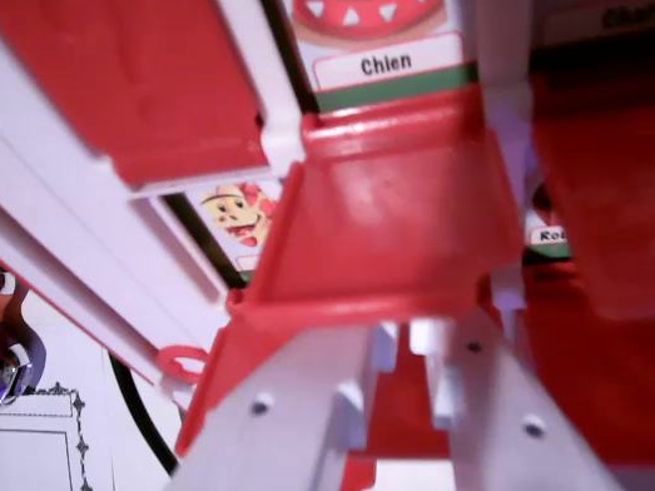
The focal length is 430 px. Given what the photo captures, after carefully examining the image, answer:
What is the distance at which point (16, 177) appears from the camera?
3.09 inches

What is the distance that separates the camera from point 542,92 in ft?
0.171

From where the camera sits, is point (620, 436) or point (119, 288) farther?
point (119, 288)

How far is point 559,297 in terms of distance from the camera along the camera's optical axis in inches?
3.06

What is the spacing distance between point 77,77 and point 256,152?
2.5 cm

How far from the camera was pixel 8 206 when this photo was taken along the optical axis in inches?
3.33

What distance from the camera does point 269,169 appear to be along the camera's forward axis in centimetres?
6.8

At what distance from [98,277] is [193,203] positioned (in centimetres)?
3.0

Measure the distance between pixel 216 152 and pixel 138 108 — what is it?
12mm

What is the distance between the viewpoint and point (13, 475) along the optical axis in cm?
18.5

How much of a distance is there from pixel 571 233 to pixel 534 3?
31 millimetres

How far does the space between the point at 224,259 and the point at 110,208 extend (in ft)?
0.087

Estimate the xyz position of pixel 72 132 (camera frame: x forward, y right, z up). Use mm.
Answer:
(68, -38, 17)

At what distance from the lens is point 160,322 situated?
0.358ft

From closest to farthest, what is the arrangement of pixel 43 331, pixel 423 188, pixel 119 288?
pixel 423 188
pixel 119 288
pixel 43 331

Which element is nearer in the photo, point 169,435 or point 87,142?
point 87,142

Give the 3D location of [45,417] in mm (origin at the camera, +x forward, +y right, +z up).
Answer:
(179, -109, -67)

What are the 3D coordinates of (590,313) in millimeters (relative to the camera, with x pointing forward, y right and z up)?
(74, 46, -12)

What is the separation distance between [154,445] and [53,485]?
6.7 centimetres

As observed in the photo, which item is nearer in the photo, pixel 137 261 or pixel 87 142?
pixel 87 142

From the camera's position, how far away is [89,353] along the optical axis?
17.2 cm

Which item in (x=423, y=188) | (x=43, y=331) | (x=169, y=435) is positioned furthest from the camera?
(x=43, y=331)

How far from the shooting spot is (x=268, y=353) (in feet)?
0.293
